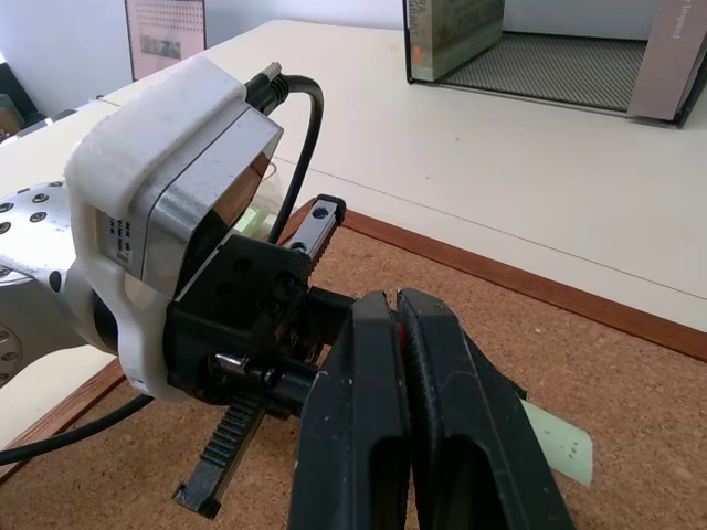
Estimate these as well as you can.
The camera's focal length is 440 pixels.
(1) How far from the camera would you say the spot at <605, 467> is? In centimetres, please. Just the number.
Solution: 18.3
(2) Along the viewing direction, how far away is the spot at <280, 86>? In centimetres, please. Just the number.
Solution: 13.0
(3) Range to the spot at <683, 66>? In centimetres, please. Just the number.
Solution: 35.6
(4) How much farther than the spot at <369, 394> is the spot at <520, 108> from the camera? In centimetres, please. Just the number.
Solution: 38.7
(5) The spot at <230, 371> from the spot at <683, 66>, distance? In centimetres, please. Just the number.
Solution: 43.4
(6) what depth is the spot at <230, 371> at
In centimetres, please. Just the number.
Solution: 13.0
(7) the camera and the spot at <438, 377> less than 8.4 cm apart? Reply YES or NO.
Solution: YES
